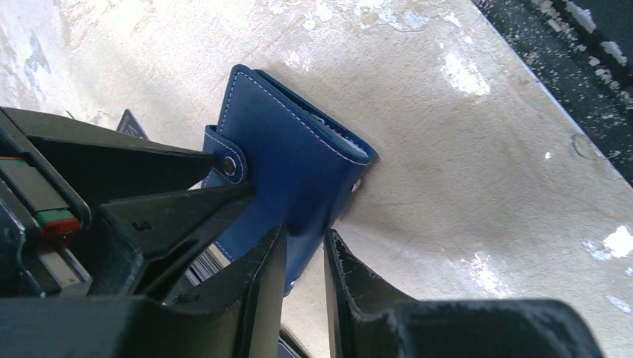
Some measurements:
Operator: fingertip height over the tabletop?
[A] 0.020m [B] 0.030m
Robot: A
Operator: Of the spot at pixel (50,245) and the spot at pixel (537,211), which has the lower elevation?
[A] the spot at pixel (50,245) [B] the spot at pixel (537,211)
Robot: B
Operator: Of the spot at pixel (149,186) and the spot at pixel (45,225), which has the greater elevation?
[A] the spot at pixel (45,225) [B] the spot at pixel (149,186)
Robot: A
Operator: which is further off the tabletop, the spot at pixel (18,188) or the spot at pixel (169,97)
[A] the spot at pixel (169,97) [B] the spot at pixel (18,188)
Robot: B
